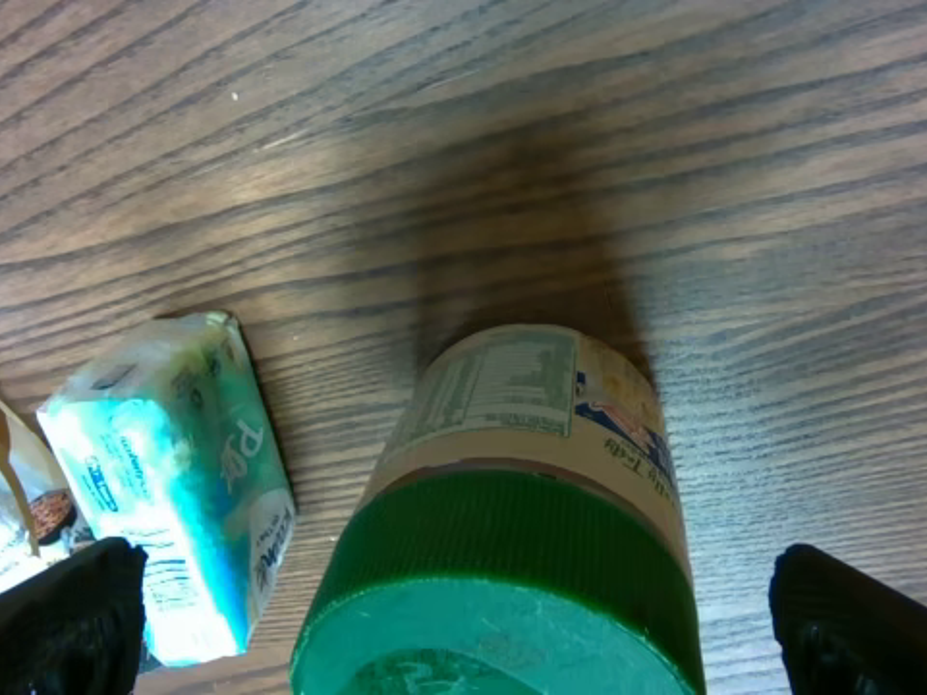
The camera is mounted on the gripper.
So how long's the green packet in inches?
3 inches
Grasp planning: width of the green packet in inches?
2 inches
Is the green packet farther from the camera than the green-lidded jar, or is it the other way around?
The green packet
